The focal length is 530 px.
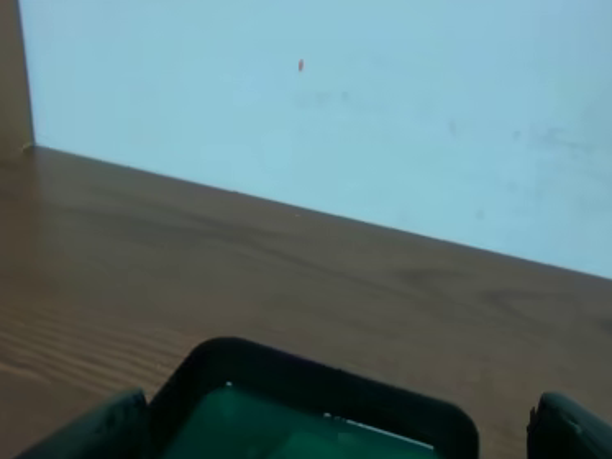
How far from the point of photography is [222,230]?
0.600 m

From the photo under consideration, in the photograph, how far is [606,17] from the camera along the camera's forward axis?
19.41 inches

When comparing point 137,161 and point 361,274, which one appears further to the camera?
point 137,161

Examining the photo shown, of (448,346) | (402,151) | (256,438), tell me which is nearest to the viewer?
(256,438)

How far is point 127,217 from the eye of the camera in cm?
60.3

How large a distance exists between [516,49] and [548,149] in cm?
11.4

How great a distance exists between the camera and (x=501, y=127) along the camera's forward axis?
566mm

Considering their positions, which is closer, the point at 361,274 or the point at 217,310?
the point at 217,310

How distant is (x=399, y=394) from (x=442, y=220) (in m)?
0.332

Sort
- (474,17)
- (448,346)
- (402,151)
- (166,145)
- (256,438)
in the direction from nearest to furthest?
1. (256,438)
2. (448,346)
3. (474,17)
4. (402,151)
5. (166,145)

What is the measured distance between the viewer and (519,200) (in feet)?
1.951

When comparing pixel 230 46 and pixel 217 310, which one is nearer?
pixel 217 310

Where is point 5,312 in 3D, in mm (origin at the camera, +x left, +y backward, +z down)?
(237, -435, 66)

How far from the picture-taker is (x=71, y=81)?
70.2cm

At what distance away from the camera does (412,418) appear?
342mm

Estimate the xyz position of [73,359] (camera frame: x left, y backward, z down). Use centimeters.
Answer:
(16.8, -39.5, 9.4)

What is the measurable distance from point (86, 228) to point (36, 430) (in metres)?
0.273

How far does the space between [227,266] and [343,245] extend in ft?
0.461

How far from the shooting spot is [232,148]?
2.209 ft

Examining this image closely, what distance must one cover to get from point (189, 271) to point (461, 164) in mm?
319

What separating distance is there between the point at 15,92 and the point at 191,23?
0.267 meters

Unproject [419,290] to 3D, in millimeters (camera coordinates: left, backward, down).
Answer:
(-115, -531, 62)

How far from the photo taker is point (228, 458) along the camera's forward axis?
328mm
